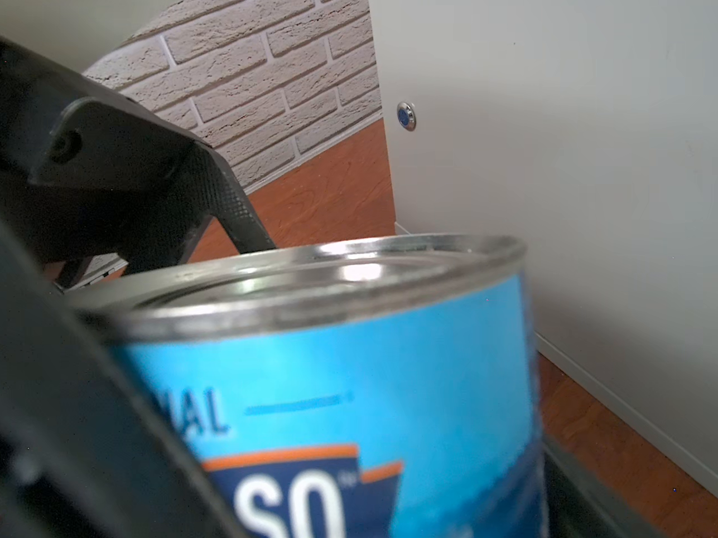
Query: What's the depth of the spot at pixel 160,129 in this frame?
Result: The spot at pixel 160,129 sits about 97 mm away.
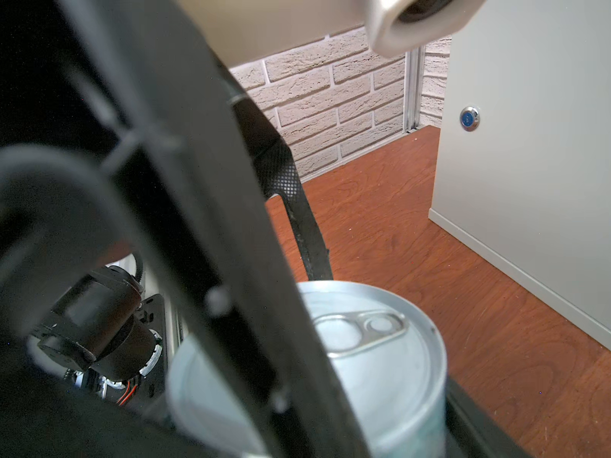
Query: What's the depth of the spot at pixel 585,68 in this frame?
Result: The spot at pixel 585,68 sits about 195 mm away.
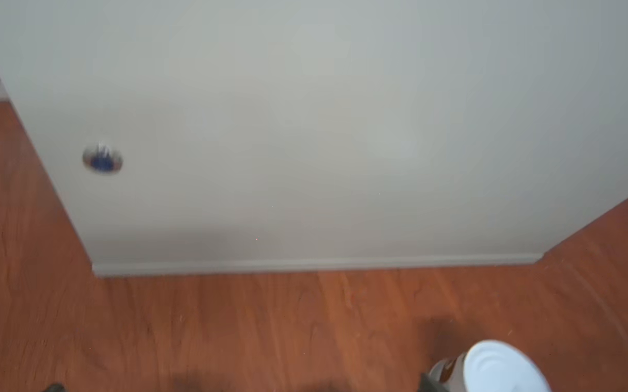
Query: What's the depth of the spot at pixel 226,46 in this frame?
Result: The spot at pixel 226,46 sits about 185 mm away.
